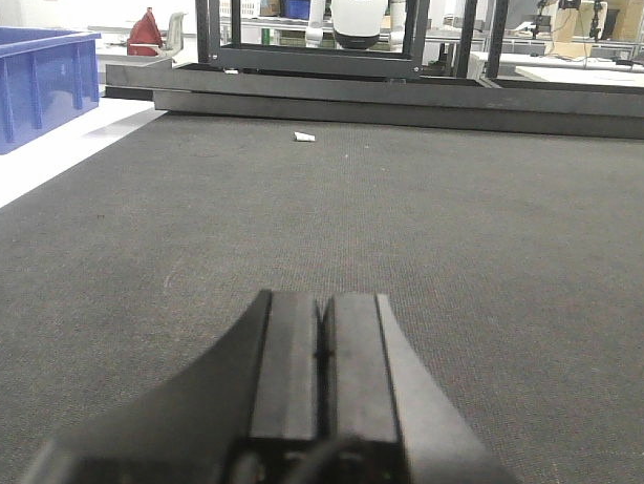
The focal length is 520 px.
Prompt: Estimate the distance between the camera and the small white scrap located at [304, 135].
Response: About 84.4 cm.

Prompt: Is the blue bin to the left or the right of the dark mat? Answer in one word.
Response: Left

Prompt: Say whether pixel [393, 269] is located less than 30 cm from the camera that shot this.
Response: no

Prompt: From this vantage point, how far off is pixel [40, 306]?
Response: Estimated at 37.4 cm.

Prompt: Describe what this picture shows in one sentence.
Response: A gripper points out over a mostly bare dark grey surface with a tiny white piece near its far side, with a dark metal frame, a blue plastic bin and a cluttered workspace beyond.

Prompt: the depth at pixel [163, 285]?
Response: The camera is 40.8 cm from pixel [163, 285].

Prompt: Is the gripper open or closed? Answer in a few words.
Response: It looks closed.

